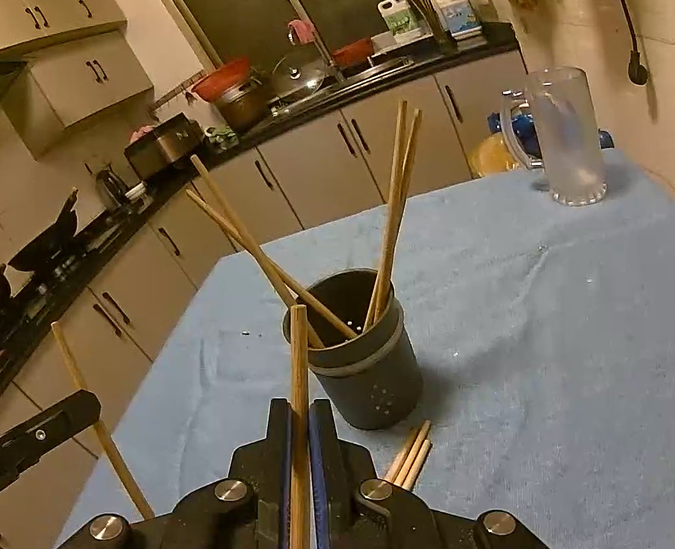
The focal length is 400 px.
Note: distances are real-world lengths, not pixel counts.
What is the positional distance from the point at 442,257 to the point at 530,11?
847 mm

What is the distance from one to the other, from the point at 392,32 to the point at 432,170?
79.0 cm

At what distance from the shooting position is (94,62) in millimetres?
1520

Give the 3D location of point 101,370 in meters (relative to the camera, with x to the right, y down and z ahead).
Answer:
(-0.709, 0.281, 1.036)

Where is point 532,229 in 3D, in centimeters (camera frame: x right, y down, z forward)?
(23.0, -5.5, 43.1)

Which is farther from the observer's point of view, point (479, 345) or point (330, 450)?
point (479, 345)

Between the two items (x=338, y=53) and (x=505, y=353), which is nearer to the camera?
(x=505, y=353)

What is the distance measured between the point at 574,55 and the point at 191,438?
3.612 feet

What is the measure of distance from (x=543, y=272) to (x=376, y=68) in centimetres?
147.2

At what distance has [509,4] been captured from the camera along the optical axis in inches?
40.72

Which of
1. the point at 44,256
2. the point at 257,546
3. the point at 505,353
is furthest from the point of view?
the point at 44,256

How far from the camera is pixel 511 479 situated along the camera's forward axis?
0.747ft

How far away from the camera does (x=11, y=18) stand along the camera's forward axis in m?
0.990

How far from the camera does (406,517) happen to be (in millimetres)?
68

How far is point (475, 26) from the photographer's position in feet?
4.837

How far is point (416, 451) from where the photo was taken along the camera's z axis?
273 mm

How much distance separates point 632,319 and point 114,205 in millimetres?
2020

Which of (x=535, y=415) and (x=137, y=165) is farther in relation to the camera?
(x=137, y=165)

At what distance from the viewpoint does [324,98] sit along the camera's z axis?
1466 mm

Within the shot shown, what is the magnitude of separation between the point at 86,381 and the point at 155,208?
72.6 cm

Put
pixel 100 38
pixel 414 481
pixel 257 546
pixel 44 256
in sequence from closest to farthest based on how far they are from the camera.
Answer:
pixel 257 546, pixel 414 481, pixel 44 256, pixel 100 38

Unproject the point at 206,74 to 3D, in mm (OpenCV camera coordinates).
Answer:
(-653, -1070, 1847)

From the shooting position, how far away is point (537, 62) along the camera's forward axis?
1.069m
